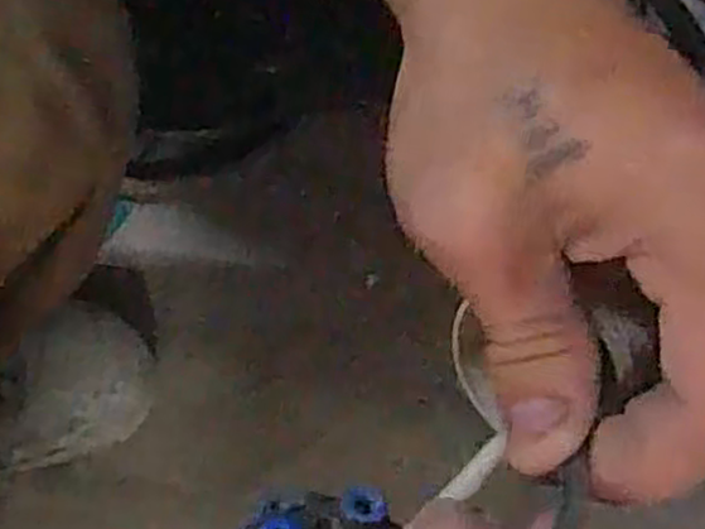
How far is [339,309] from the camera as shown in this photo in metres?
0.611

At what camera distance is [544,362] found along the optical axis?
18.6cm

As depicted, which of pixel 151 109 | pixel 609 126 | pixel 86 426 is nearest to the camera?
pixel 609 126

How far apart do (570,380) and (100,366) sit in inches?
16.33

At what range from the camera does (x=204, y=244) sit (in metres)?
0.621

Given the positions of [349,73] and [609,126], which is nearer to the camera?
[609,126]

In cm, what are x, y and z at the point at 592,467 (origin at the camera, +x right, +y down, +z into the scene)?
(4.7, 4.0, 17.9)

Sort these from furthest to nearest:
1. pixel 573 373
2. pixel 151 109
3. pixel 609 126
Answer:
pixel 151 109, pixel 573 373, pixel 609 126

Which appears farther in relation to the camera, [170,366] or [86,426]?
[170,366]

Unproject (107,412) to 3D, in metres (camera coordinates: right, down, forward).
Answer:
(-0.139, 0.085, 0.546)

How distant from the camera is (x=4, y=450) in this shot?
0.542 meters

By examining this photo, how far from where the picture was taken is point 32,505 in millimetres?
591

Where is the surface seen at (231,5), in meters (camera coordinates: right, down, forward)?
(-0.074, -0.160, 0.587)

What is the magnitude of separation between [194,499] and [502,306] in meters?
0.452

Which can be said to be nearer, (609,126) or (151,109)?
(609,126)

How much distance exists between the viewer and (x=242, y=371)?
616 millimetres

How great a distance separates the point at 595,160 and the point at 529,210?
0.051 feet

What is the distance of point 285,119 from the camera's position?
1.993ft

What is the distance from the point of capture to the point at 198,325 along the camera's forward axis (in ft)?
2.030

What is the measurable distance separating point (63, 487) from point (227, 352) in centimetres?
13.0

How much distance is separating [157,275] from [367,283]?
5.43 inches

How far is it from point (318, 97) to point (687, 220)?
46.0 cm

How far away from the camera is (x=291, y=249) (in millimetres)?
616
